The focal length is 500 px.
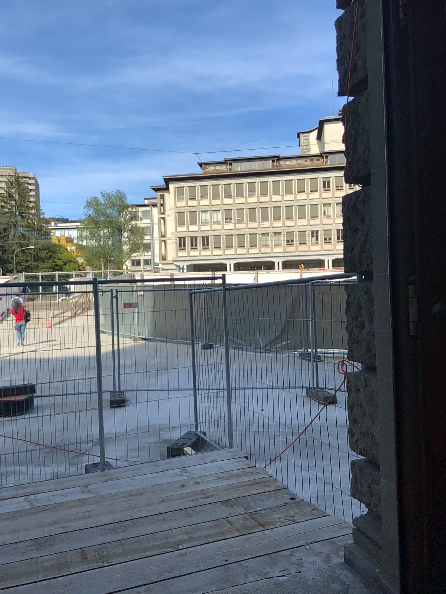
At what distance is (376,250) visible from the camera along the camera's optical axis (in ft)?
8.03

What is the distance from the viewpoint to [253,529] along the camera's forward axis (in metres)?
3.26

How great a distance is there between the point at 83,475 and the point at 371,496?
2791 mm

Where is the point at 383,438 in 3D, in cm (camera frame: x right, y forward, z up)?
(80, 246, -74)

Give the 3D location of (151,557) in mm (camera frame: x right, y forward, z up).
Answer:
(-425, 2965, -1594)

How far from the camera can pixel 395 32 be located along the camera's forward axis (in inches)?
77.2

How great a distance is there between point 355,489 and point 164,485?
179 centimetres

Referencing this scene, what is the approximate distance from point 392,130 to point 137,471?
373cm

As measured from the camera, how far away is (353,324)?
282cm

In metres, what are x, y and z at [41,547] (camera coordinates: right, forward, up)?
(-1.13, 3.12, -1.62)

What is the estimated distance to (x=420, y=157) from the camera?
1.90m

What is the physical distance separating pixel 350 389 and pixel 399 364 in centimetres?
91

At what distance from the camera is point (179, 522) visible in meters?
3.39

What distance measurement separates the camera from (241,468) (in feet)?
14.4

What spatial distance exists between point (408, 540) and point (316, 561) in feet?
3.48

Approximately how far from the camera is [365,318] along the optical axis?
2.69 m

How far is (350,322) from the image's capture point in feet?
9.36
